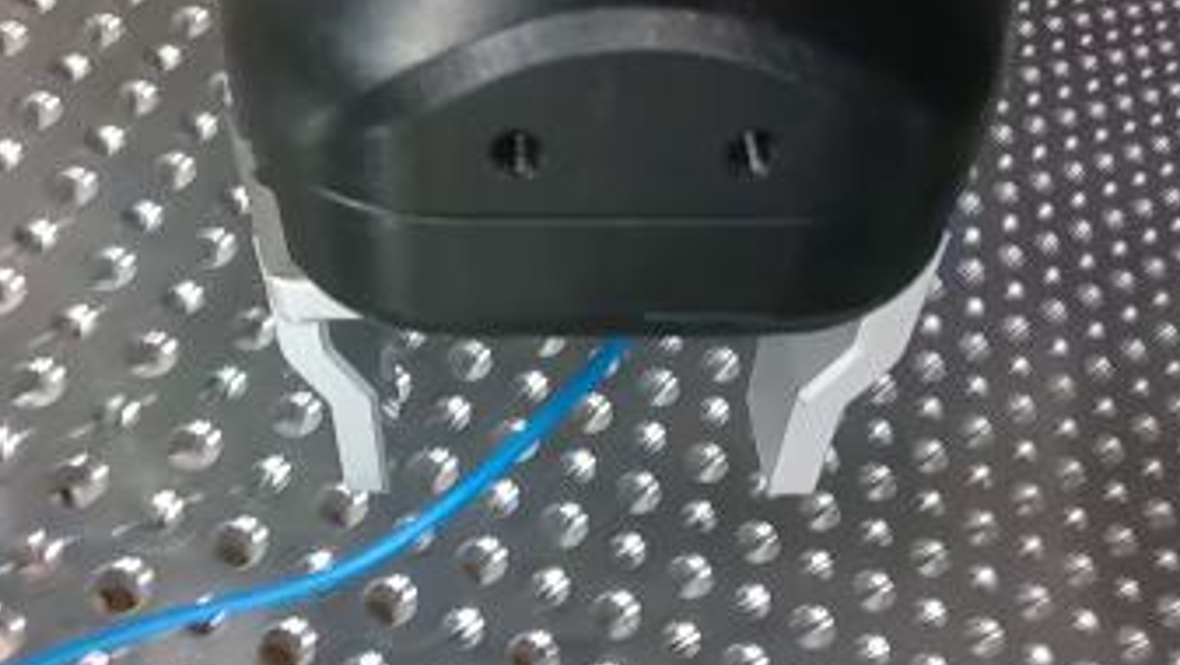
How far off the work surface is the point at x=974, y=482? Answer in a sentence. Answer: Its height is 0.0cm.
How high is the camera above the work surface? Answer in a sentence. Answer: It's 17.4cm up.
